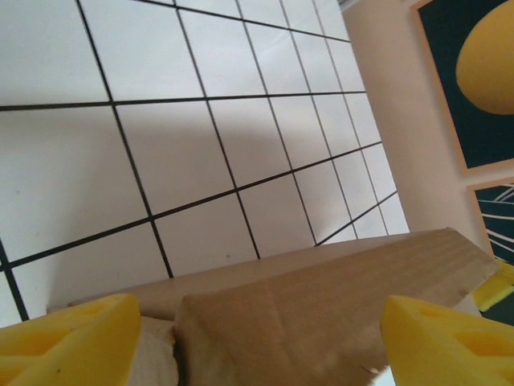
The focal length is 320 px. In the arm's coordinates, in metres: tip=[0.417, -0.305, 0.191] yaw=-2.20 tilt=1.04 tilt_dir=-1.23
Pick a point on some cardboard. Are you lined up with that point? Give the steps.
Cardboard: pixel (300, 327)
Where the gripper would land, going straight down: (241, 310)
Gap right in the image ≈ 0.018 m
Gap up in the image ≈ -0.006 m
Image right, in the arm's axes = (cos(yaw), sin(yaw)) = (cos(-2.20), sin(-2.20)) = (-0.589, -0.808)
Image up, in the arm's axes = (-sin(yaw), cos(yaw)) = (0.808, -0.589)
Move = gap right · image right + gap up · image up = 0.018 · (-0.589, -0.808) + (-0.006) · (0.808, -0.589) = (-0.015, -0.011) m
Goal = tip + move = (0.417, -0.305) + (-0.015, -0.011) = (0.402, -0.316) m
Distance to move = √((-0.015)² + (-0.011)²) = 0.019 m
Lined up (within 0.02 m)? 0.019 < 0.02, so yes
